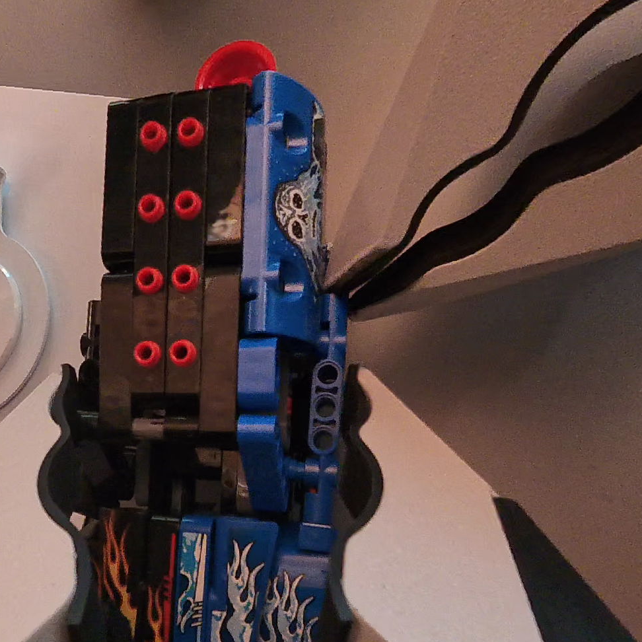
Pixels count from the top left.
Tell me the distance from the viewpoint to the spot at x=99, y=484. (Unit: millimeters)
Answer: About 122 mm from the camera.
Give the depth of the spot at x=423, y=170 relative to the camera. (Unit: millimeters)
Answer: Around 115 mm.
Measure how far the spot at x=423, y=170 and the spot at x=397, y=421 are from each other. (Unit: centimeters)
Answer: My estimate is 4.8 cm.
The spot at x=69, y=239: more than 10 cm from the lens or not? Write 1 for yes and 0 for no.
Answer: 1
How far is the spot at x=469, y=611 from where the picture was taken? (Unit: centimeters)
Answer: I'd say 7.0 cm.
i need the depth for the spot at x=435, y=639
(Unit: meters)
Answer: Approximately 0.065 m.
